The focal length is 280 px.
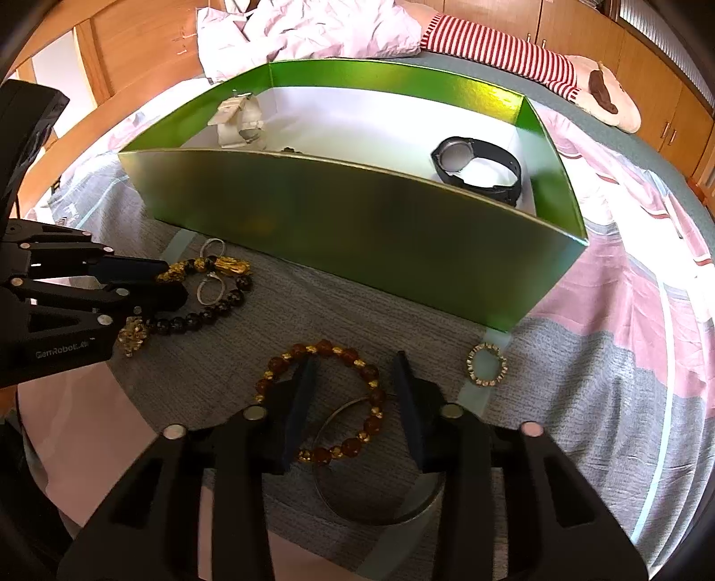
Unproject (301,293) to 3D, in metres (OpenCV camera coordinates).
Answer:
(-0.026, 0.001, 0.144)

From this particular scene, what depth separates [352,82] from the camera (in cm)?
21.9

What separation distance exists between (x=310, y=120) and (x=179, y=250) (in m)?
0.199

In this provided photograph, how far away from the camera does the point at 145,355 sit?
0.125m

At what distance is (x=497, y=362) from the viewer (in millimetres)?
119

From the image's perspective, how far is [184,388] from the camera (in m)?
0.117

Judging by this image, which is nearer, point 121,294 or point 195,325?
point 121,294

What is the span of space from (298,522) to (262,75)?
14.68 inches

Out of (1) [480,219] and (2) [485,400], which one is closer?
(1) [480,219]

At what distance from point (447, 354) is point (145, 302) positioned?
15.7 cm

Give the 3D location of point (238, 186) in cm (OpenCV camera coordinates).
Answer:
(-5.3, -4.9, 11.4)

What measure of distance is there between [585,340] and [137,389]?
0.260 metres

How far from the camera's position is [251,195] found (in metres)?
0.117

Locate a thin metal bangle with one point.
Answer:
[357,492]

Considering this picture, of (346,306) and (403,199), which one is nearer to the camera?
(403,199)

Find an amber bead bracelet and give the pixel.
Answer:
(339, 397)

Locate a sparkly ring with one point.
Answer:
(488, 363)

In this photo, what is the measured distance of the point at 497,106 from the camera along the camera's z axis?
184 mm

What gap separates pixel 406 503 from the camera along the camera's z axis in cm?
9.0

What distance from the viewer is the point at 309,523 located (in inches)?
3.36
